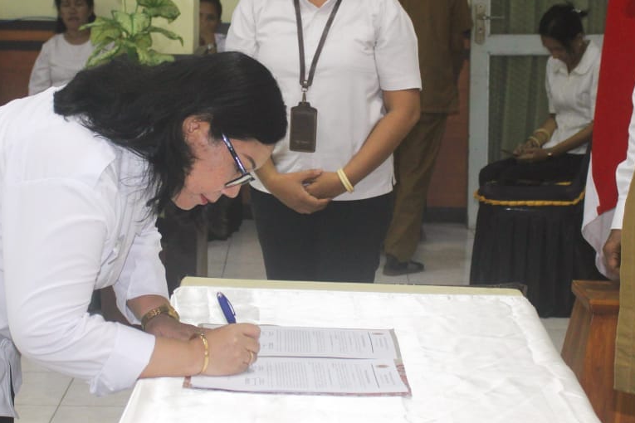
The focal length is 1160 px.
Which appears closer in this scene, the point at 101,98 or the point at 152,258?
the point at 101,98

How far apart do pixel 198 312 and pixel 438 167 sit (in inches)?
188

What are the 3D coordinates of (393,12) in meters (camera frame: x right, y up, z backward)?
(0.19, 0.50, -2.94)

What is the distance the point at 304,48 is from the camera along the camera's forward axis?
2.93 m

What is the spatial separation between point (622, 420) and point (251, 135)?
2.06m

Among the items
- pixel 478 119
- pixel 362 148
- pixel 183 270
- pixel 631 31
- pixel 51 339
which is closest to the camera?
pixel 51 339

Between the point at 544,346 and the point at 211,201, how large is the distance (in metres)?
0.66

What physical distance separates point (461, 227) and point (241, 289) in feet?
14.7

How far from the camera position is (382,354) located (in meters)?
1.88

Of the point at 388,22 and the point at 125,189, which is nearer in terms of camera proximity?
the point at 125,189

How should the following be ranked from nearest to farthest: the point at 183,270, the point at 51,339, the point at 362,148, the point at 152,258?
the point at 51,339 → the point at 152,258 → the point at 362,148 → the point at 183,270

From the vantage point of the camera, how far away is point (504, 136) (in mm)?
6479

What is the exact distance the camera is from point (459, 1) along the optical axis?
5882 mm

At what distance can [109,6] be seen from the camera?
6819mm

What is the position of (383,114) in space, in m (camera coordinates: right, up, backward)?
(0.17, 0.25, -2.98)

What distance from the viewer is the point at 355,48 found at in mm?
2902

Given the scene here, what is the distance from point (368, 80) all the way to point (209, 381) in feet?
4.55

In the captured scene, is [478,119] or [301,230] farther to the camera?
[478,119]

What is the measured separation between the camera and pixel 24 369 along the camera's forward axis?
401 cm

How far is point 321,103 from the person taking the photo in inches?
115

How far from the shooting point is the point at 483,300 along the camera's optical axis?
2265mm

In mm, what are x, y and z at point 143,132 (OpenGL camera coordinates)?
(-225, 103, -1510)

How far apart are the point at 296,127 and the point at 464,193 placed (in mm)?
3993
